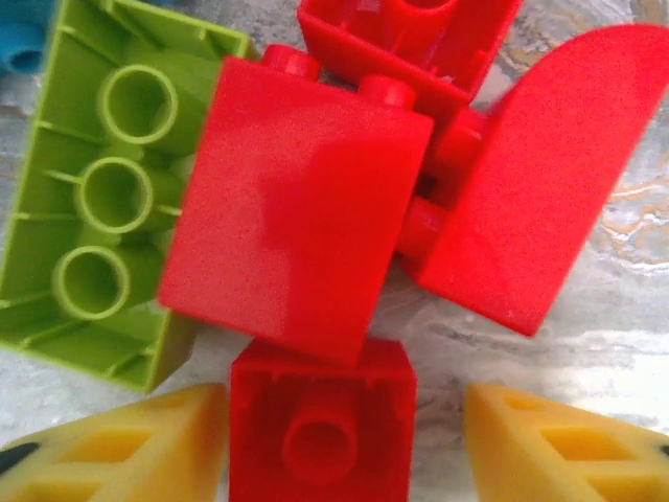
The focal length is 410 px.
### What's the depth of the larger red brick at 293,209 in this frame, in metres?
0.060 metres

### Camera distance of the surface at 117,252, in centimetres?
7.3 centimetres

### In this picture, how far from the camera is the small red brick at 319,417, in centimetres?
6.9 centimetres

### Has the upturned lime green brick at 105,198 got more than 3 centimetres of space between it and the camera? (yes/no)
yes

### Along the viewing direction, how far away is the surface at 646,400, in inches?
3.6 inches

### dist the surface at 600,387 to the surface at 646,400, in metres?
0.011 metres

